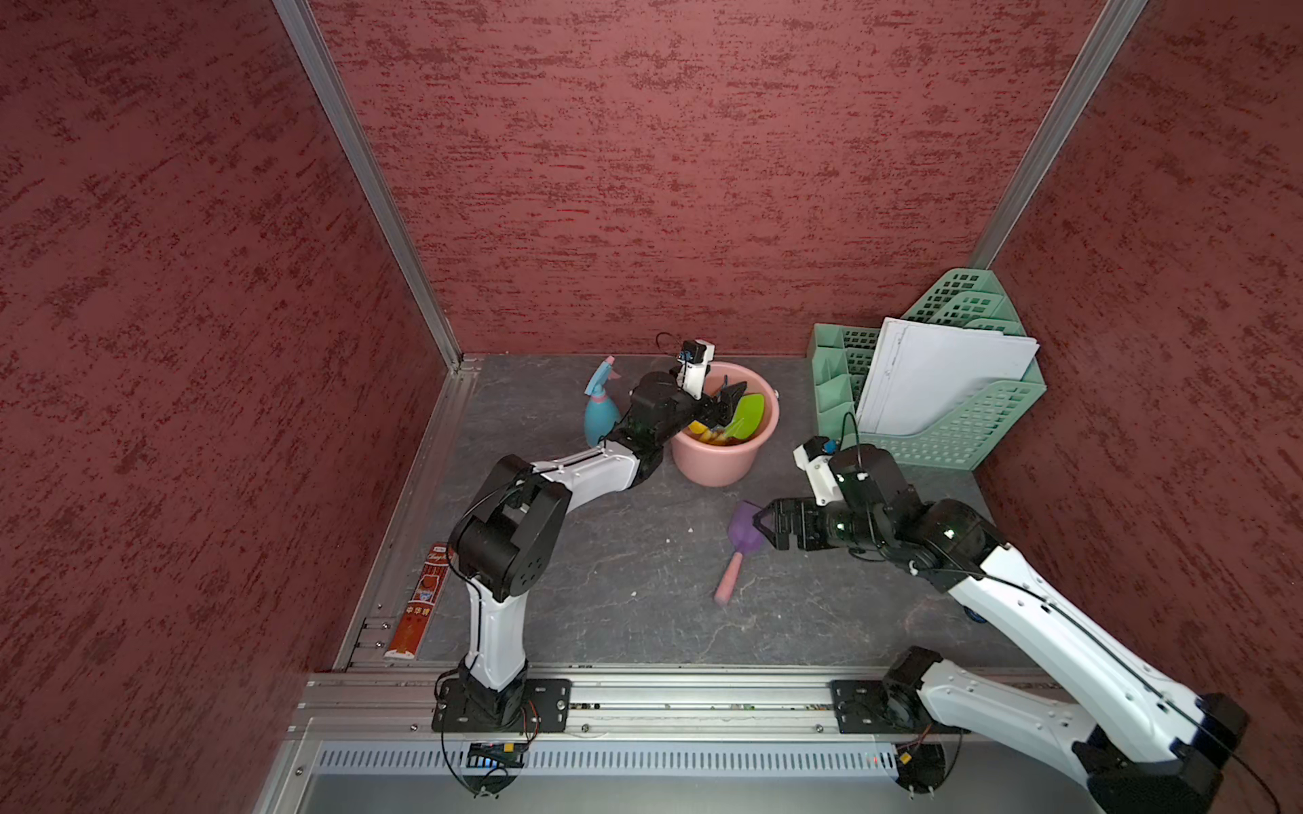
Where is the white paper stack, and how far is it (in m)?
(912, 374), 0.925 m
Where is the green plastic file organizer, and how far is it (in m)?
(943, 386), 0.933 m
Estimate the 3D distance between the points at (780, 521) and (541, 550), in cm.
29.9
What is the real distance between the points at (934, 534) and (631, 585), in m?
0.548
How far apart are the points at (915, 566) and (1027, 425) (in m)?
0.603
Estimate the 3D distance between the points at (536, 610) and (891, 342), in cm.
79.9
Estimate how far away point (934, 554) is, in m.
0.480
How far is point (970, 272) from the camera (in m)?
1.027
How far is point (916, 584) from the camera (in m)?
0.889
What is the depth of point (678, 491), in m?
0.998
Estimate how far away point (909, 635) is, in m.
0.829
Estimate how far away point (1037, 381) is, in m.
0.845
